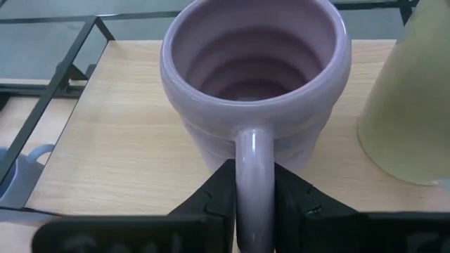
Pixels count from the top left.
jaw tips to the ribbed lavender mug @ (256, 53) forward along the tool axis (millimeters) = 58
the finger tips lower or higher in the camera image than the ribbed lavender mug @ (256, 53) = lower
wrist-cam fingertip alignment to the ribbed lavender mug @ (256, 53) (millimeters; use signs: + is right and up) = +10, +49
